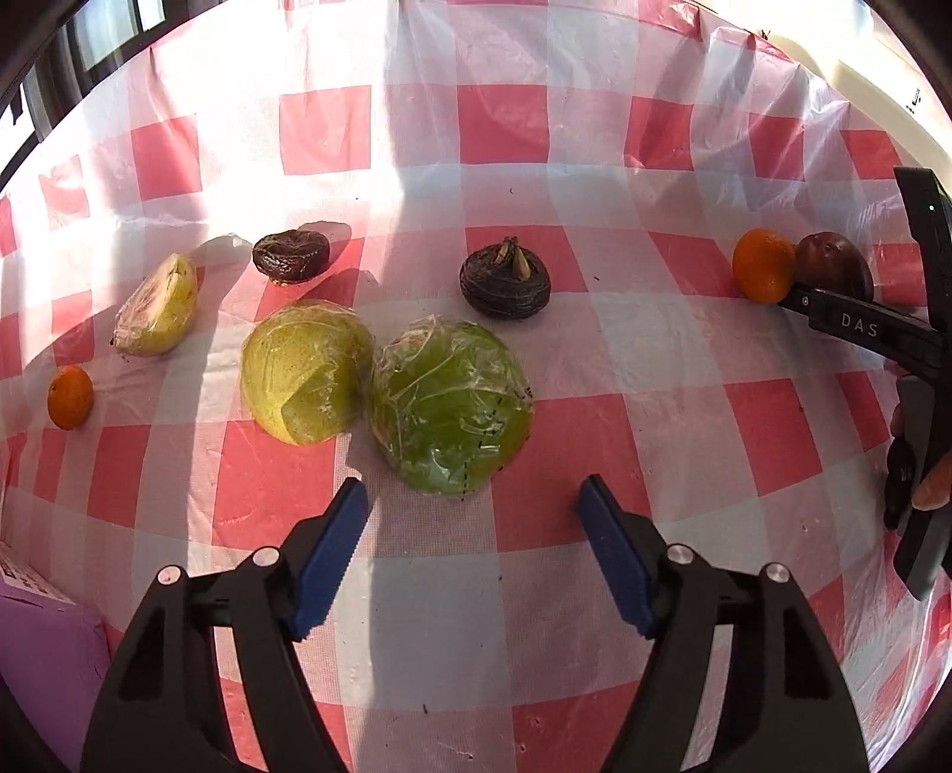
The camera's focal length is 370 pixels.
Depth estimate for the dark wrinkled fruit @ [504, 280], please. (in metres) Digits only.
0.143

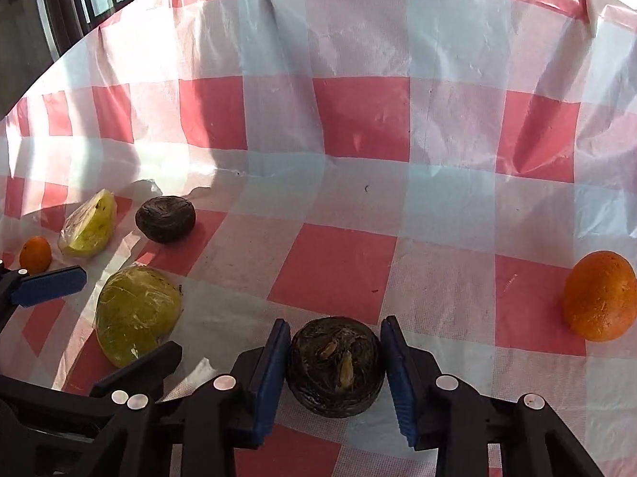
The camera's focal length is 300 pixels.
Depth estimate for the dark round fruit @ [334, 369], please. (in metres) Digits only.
0.096

